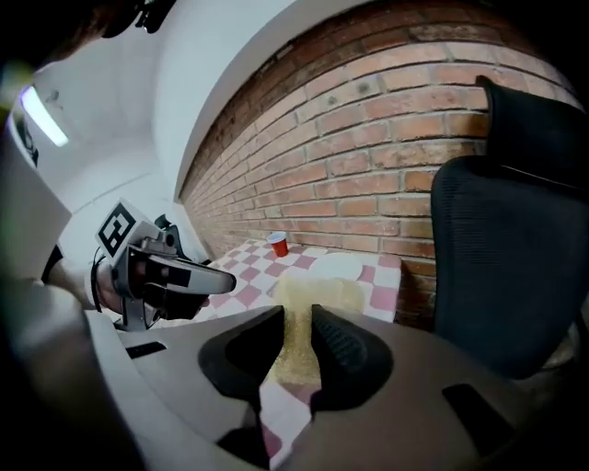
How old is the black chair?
Can't tell from the photo.
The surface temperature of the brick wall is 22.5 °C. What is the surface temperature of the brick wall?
22.5 °C
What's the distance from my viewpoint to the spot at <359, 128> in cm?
28.0 centimeters or so.
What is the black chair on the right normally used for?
It is normally used for sitting on.
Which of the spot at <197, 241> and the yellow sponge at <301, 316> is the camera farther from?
The spot at <197, 241> sits farther back.
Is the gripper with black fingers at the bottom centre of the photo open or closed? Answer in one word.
Closed
